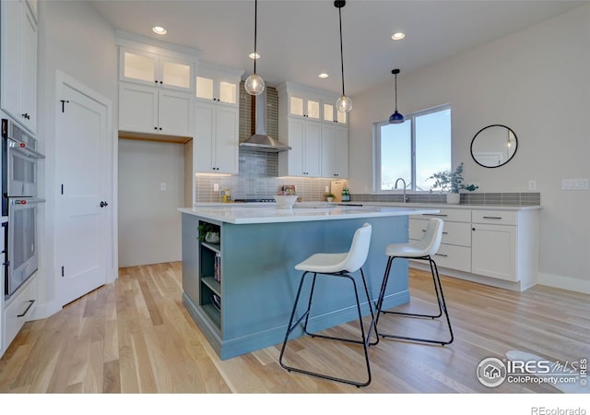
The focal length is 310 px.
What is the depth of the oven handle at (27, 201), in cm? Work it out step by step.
Edges: (9, 201), (45, 201)
Real span ≈ 24.4 cm
Span in pixels = 45 − 9 = 36 px
Depth = focal length × real span / span in pixels = 310 × 24.4 / 36 = 210.1 cm
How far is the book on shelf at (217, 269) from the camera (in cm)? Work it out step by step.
Edges: (217, 252), (218, 282)
Real span ≈ 22.5 cm
Span in pixels = √((218 − 217)² + (282 − 252)²) = 30 px
Depth = focal length × real span / span in pixels = 310 × 22.5 / 30 = 232.5 cm
